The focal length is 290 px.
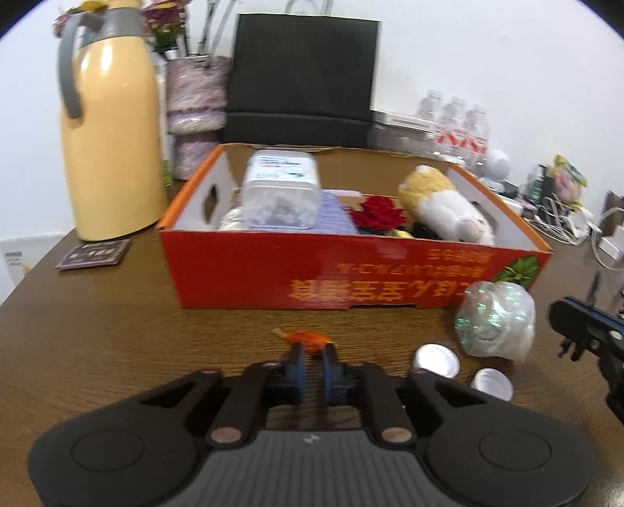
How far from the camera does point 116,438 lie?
4.9cm

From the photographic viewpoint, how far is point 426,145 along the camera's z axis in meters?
0.46

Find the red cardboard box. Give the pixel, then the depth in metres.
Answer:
(351, 272), 0.194 metres

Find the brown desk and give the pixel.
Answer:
(98, 332)

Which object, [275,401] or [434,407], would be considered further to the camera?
[275,401]

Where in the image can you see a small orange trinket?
[308, 337]

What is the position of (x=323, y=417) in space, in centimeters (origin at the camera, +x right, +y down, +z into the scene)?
(0.6, 7.5, 14.7)

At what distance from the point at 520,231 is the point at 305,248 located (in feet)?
0.76

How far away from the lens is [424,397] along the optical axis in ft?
0.25

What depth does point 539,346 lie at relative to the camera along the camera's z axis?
19.8 cm

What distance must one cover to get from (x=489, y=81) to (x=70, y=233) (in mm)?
888

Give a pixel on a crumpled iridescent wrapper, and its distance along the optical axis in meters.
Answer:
[495, 322], 0.161 meters

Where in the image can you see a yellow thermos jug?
(111, 132)

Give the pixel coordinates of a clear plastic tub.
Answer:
(281, 190)

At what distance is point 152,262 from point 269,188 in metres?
0.14

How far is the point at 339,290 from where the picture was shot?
0.20m

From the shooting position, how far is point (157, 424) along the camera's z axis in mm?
58

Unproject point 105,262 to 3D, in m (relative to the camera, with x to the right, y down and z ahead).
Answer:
(-0.211, -0.020, 0.241)

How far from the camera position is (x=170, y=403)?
0.250ft

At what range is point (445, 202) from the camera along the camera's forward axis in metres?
0.26

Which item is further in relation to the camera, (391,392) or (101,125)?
(101,125)

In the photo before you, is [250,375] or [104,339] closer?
[250,375]

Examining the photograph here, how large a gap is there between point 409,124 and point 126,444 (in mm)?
516
